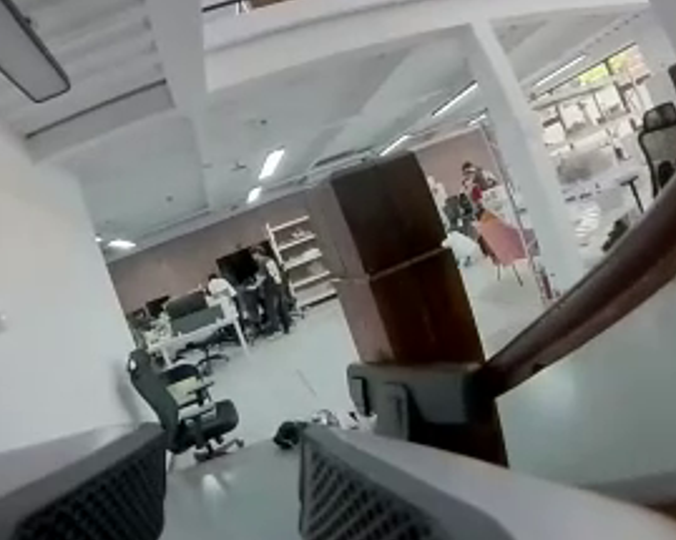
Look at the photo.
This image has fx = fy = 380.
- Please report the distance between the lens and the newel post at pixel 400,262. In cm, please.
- 56.3 centimetres, roughly.
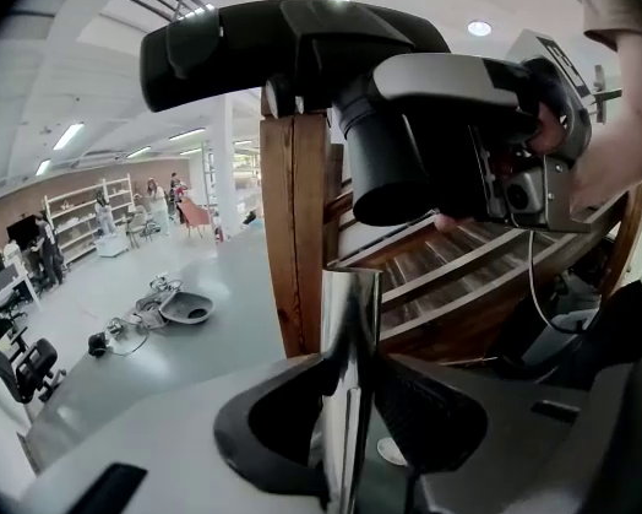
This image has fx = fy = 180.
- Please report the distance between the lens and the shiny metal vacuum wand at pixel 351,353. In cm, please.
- 8.1 centimetres, roughly.
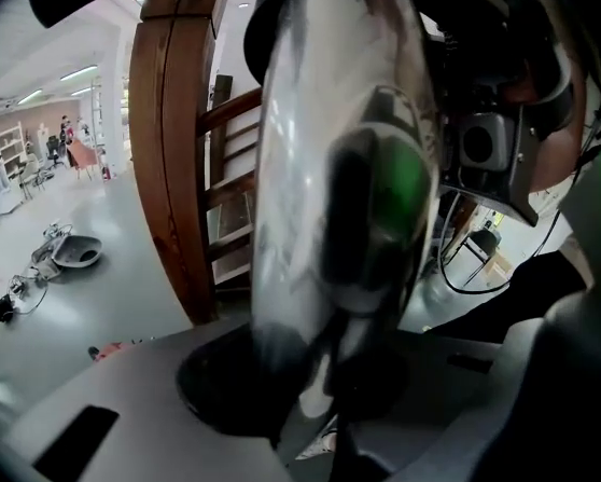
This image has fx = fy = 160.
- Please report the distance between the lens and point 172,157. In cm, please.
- 27.2 centimetres, roughly.
